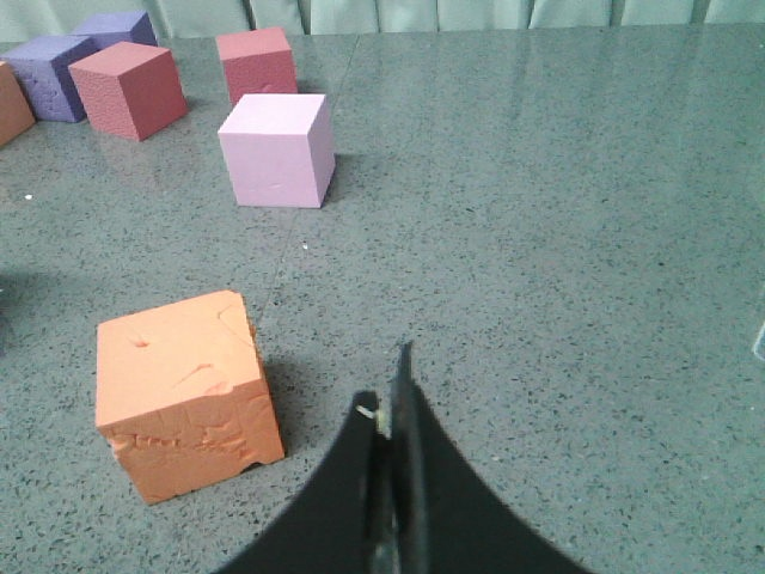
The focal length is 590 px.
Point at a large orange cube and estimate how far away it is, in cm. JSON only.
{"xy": [185, 392], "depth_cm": 23.3}
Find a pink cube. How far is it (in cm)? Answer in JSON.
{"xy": [276, 150], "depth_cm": 40.0}
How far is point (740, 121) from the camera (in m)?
0.489
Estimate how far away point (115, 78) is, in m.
0.483
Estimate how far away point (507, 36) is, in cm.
66.2
